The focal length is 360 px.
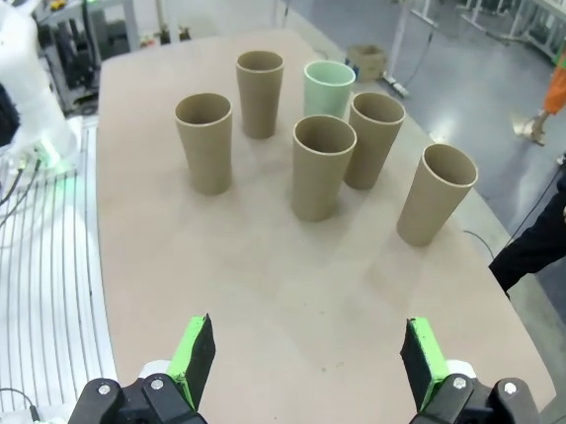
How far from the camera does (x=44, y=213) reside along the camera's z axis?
2.422 feet

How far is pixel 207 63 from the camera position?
2.948 ft

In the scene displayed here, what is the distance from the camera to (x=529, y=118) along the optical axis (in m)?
2.558

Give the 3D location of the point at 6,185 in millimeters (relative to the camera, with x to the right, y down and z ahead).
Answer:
(-768, -81, 774)

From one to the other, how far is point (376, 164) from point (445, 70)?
3011 mm

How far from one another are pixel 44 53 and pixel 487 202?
9.969ft

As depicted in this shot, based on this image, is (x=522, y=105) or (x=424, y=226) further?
(x=522, y=105)

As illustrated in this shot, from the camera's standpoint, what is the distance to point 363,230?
57.7 cm

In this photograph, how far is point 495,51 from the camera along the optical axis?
3463 millimetres

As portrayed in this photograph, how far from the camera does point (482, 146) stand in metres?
2.231

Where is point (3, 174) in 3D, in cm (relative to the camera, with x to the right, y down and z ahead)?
(-81.3, -12.0, 80.4)

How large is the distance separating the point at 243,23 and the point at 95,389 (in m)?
3.877

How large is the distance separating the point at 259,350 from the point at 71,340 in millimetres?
393

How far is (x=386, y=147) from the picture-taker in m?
0.546

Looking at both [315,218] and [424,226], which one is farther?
[315,218]

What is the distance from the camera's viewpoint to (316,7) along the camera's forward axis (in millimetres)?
3826

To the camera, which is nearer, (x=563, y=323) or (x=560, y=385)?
(x=560, y=385)

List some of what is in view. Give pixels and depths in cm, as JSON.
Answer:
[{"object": "cups", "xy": [323, 166], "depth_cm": 46.5}]
